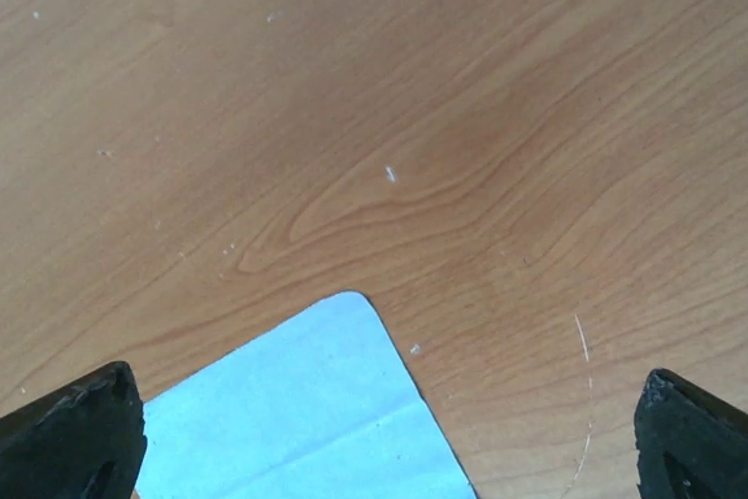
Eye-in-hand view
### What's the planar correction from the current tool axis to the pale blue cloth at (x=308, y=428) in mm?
Left: 32mm, down: 98mm.

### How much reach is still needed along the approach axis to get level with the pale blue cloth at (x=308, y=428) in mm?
About 69mm.

